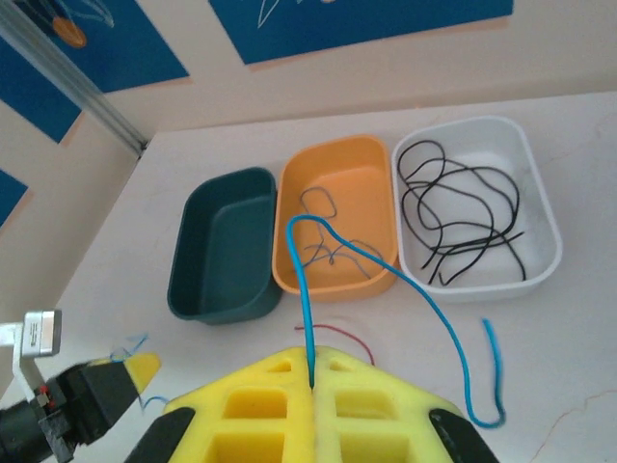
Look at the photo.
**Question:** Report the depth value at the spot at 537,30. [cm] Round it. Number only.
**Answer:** 49

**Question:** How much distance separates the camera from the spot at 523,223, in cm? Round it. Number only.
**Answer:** 46

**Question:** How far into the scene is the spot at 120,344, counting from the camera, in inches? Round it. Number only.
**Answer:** 24

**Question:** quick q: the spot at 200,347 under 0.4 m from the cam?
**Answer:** No.

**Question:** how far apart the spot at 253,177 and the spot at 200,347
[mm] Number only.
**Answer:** 275

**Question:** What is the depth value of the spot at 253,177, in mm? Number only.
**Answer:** 622

